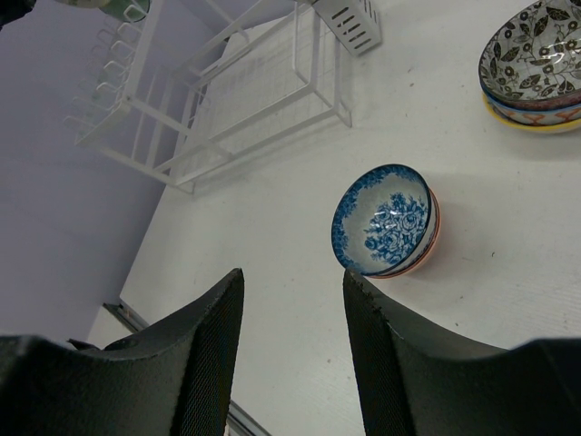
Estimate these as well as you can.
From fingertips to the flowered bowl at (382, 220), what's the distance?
roughly 26.6 cm
